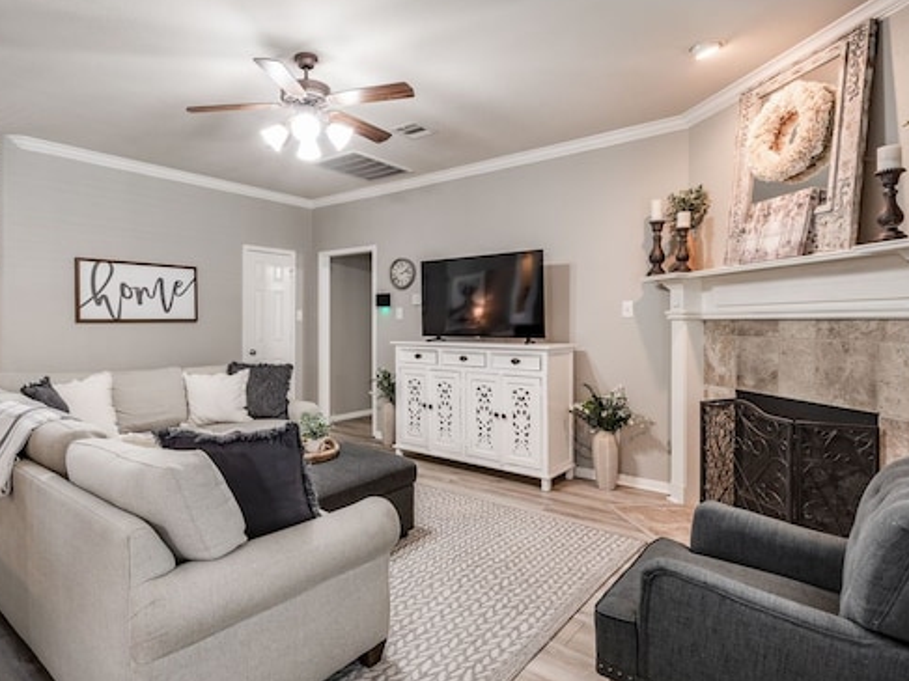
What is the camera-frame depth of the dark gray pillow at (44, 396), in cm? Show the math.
Edges: (20, 387), (69, 409)
Physical span across the line of sight ≈ 33.9 cm
Span in pixels = √((69 − 20)² + (409 − 387)²) = 54 px
Focal length ≈ 550 px
Distance from the camera = focal length × physical span ÷ span in pixels = 550 × 33.9 ÷ 54 = 345.3 cm
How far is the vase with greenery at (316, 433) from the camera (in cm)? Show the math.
Edges: (314, 411), (314, 451)
Physical span across the line of sight ≈ 23.5 cm
Span in pixels = 451 − 411 = 40 px
Distance from the camera = focal length × physical span ÷ span in pixels = 550 × 23.5 ÷ 40 = 323.1 cm
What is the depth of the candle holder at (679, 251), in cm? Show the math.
Edges: (679, 224), (680, 272)
Physical span across the line of sight ≈ 31.7 cm
Span in pixels = √((680 − 679)² + (272 − 224)²) = 48 px
Distance from the camera = focal length × physical span ÷ span in pixels = 550 × 31.7 ÷ 48 = 363.2 cm
